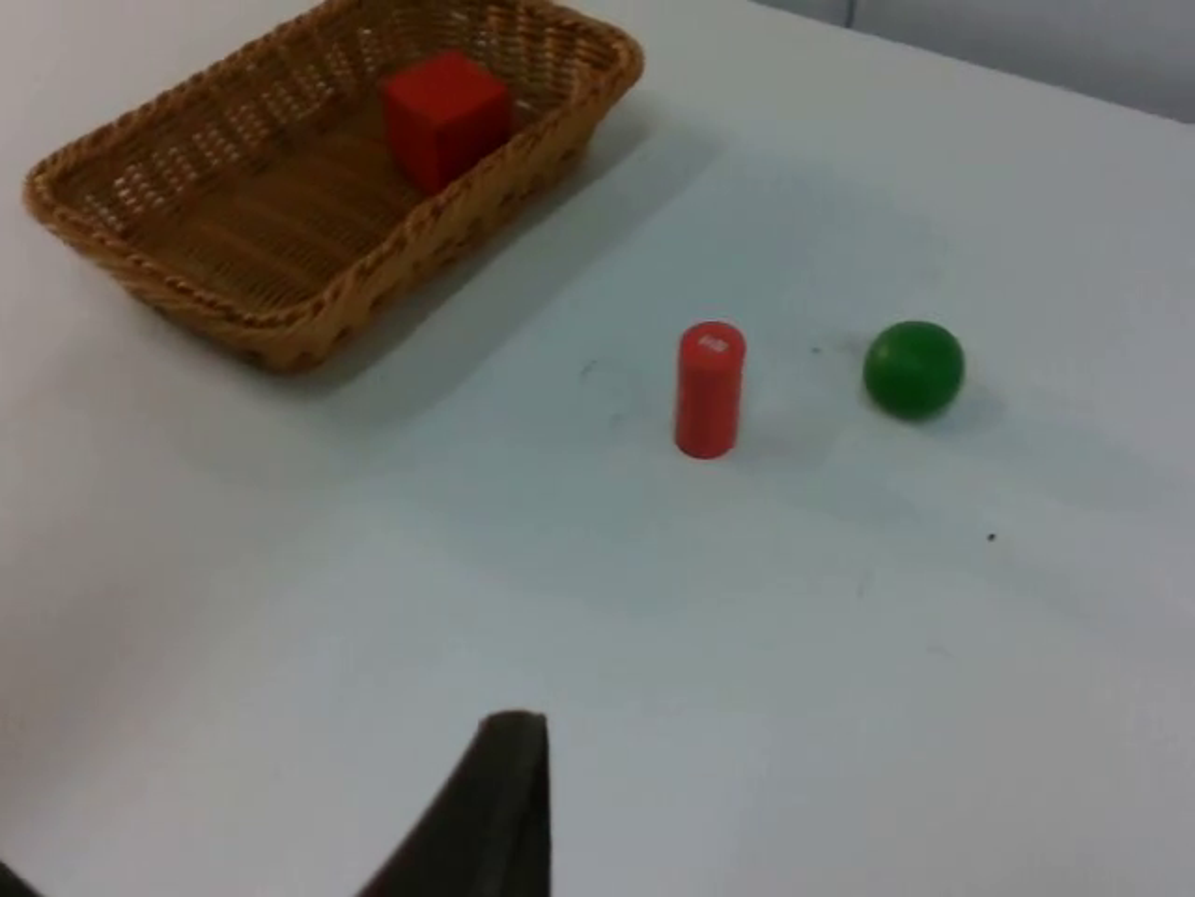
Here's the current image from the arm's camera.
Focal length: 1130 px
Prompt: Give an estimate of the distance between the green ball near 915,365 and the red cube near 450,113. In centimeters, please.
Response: 26.6 cm.

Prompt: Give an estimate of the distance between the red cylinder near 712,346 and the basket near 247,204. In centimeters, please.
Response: 29.4 cm.

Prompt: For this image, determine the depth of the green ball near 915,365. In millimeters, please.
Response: 495 mm.

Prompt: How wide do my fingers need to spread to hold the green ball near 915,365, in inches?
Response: 1.6 in.

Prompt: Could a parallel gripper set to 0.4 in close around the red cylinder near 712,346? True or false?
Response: False.

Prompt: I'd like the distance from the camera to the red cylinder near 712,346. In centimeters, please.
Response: 47.2 cm.

